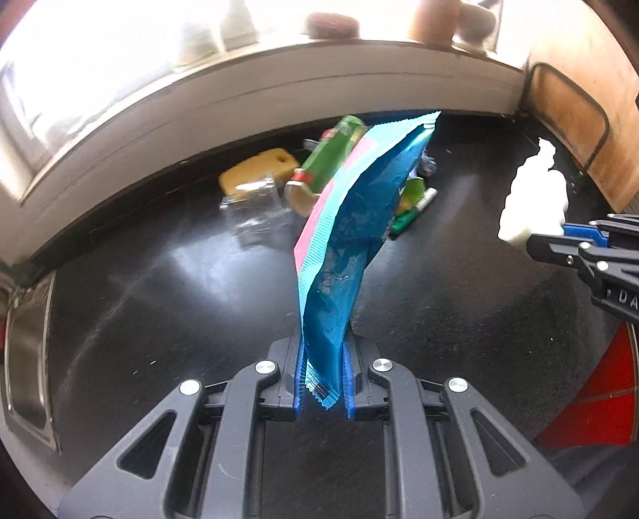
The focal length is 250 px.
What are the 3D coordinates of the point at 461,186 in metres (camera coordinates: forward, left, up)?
(0.333, -0.227, 0.117)

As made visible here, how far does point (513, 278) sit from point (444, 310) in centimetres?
12.6

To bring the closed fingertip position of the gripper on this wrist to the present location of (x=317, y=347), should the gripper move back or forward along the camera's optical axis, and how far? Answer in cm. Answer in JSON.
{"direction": "back", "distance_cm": 3.3}

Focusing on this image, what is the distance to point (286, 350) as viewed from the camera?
0.090m

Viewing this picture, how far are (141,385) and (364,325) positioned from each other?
0.283 m

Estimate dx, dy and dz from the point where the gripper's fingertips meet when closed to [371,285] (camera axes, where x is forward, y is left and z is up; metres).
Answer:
(0.135, -0.057, 0.006)

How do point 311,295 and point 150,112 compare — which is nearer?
point 311,295

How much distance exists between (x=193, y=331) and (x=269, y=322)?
0.094 meters

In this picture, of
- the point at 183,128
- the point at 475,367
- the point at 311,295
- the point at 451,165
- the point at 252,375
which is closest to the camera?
the point at 252,375

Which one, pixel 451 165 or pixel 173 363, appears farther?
pixel 451 165

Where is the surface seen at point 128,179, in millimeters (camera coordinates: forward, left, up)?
(302, 319, 134)

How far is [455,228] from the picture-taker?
29.6 cm

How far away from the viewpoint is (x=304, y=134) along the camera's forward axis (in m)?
0.343

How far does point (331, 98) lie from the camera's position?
0.303m

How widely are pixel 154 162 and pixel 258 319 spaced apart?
295 mm

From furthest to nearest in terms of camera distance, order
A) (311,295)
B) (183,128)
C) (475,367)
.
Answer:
(183,128) > (475,367) > (311,295)

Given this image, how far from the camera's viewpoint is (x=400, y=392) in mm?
64

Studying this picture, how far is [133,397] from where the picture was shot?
20.6 centimetres

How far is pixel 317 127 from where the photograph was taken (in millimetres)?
340

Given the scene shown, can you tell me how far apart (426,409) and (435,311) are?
20.5 cm

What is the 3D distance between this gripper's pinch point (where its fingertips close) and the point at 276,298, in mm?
143

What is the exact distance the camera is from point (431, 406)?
0.205ft

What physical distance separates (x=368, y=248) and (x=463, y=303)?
0.706 ft

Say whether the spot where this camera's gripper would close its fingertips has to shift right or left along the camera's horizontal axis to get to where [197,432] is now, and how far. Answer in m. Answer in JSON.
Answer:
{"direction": "left", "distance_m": 0.036}

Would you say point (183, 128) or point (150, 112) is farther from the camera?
point (183, 128)

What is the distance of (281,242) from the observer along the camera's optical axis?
0.300m

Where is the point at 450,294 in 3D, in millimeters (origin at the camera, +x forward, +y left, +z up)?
(254, -150, -40)
